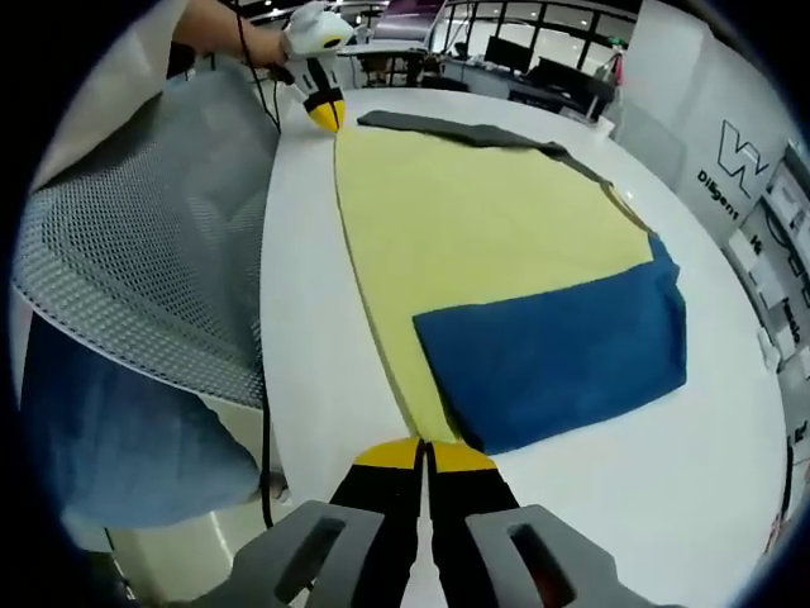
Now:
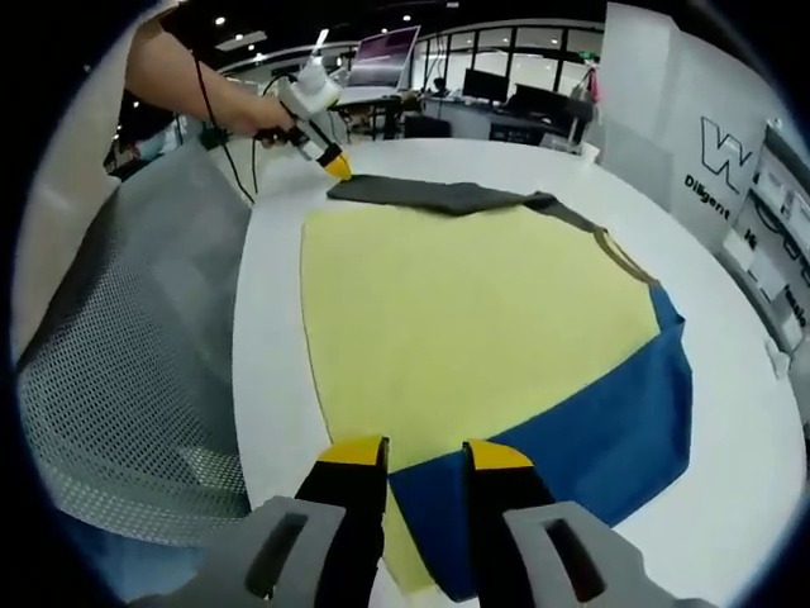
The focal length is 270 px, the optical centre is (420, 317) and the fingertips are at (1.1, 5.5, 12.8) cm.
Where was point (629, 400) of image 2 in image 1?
[624, 306]
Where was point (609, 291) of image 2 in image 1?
[609, 225]
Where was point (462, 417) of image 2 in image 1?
[474, 286]
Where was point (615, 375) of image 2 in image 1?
[611, 282]
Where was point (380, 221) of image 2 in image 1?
[407, 143]
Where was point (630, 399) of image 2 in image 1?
[625, 305]
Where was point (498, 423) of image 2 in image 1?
[504, 294]
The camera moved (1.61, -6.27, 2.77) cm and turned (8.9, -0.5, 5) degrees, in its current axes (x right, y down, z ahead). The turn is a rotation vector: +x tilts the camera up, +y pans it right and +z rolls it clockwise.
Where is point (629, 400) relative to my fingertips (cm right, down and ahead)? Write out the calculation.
Same point in image 1: (624, 306)
Lens distortion: too large to triangulate
Depth by eye ≈ 15.8 cm
Right of the camera ≈ 16.6 cm
Down from the camera ≈ 6.6 cm
From the fingertips = (right, down, depth) − fingertips = (16.6, 6.6, 15.8) − (1.1, 5.5, 12.8) = (15.5, 1.1, 3.0) cm
Would closing now pinch that exact spot? no
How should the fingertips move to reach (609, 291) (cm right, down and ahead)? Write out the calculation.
Same point in image 1: (609, 225)
Lens distortion: too large to triangulate
Depth by eye ≈ 24.9 cm
Right of the camera ≈ 21.3 cm
Down from the camera ≈ -2.8 cm
From the fingertips = (right, down, depth) − fingertips = (21.3, -2.8, 24.9) − (1.1, 5.5, 12.8) = (20.2, -8.3, 12.1) cm
Would closing now pinch that exact spot? no
